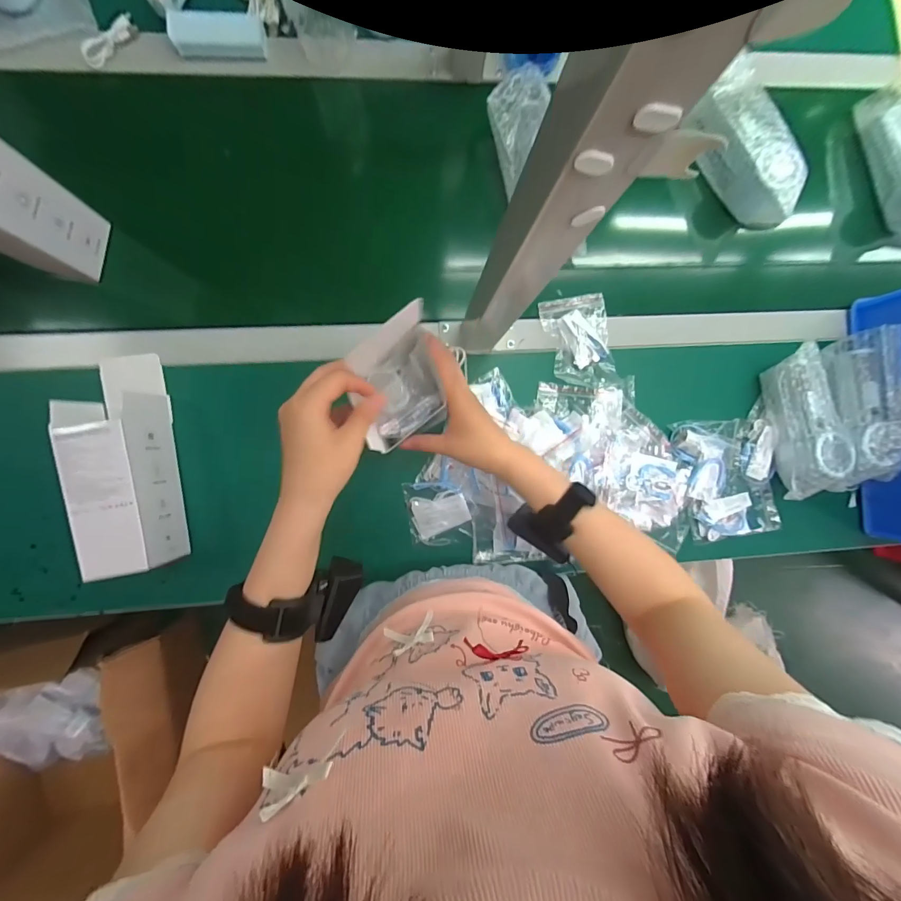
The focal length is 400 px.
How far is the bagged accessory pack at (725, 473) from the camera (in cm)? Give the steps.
Edges: (721, 420), (721, 540)
Physical size ≈ 16.3 cm
Size in the image = 540 − 420 = 120 px
Distance from the camera = focal length × physical size ÷ size in the image = 400 × 16.3 ÷ 120 = 54.3 cm
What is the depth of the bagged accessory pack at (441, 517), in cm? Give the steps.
Edges: (408, 512), (470, 513)
Physical size ≈ 8.0 cm
Size in the image = √((470 − 408)² + (513 − 512)²) = 62 px
Distance from the camera = focal length × physical size ÷ size in the image = 400 × 8.0 ÷ 62 = 51.6 cm
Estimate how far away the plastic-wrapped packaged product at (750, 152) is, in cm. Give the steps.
Edges: (709, 87), (783, 222)
Physical size ≈ 19.3 cm
Size in the image = √((783 − 709)² + (222 − 87)²) = 154 px
Distance from the camera = focal length × physical size ÷ size in the image = 400 × 19.3 ÷ 154 = 50.1 cm
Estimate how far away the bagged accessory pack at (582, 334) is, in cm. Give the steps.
Edges: (569, 297), (585, 386)
Physical size ≈ 11.8 cm
Size in the image = √((585 − 569)² + (386 − 297)²) = 90 px
Distance from the camera = focal length × physical size ÷ size in the image = 400 × 11.8 ÷ 90 = 52.4 cm
